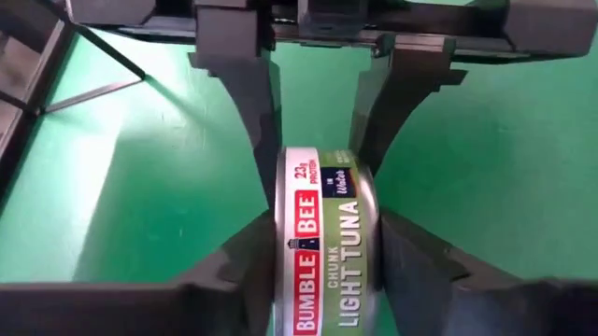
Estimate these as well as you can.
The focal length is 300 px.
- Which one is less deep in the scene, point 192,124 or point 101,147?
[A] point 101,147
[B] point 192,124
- B
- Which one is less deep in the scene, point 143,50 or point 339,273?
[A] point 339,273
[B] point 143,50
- A
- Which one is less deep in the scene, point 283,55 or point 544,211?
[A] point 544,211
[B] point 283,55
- A
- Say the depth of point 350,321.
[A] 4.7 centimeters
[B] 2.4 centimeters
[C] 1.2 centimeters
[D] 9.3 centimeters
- D
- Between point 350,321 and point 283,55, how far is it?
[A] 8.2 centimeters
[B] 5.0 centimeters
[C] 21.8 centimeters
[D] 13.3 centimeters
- C
